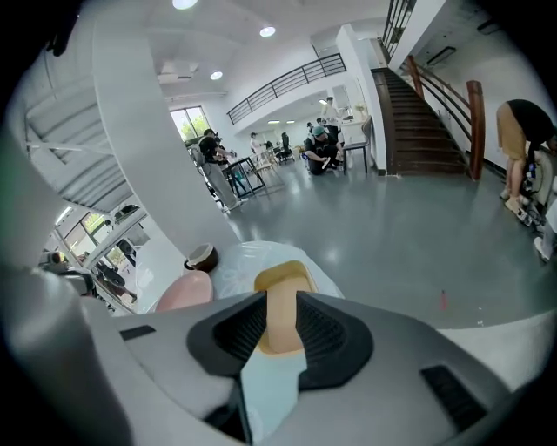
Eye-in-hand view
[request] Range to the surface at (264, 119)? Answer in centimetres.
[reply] About 496.4cm
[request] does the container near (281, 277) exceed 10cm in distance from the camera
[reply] Yes
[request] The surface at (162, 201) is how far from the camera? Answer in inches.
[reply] About 14.6in
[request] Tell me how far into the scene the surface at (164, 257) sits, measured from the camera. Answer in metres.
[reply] About 0.609m
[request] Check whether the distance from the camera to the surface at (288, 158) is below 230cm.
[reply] No
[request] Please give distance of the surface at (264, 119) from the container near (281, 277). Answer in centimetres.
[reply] About 675.7cm
